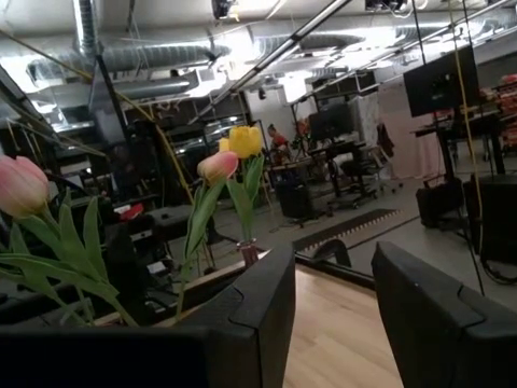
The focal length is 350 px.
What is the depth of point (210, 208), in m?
0.37
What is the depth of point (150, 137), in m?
1.45
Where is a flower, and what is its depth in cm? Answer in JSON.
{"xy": [13, 178], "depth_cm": 25.2}
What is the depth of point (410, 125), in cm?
535.2
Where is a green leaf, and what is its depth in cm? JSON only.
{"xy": [92, 240], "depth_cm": 32.8}
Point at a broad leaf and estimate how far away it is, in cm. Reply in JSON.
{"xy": [75, 258], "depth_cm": 29.9}
